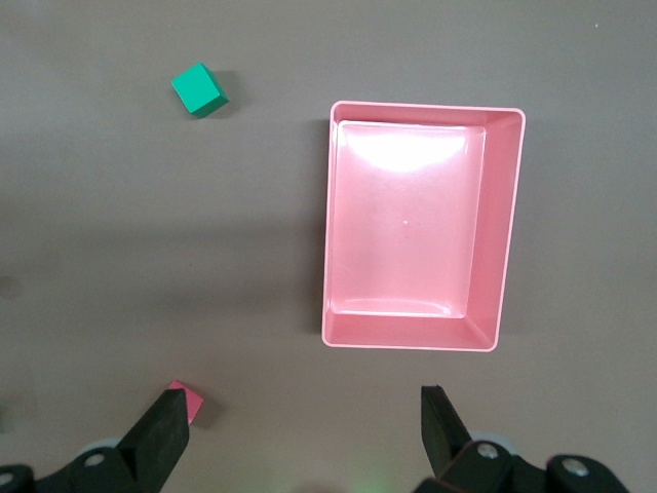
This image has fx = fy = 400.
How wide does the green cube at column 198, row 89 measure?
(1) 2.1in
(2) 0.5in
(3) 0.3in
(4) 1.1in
1
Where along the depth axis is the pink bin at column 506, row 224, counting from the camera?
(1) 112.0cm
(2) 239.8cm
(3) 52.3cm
3
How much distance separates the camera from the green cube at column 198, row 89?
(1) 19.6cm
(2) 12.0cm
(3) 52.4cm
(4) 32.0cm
3
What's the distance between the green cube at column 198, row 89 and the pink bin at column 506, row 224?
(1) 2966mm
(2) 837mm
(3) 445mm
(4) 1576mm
3
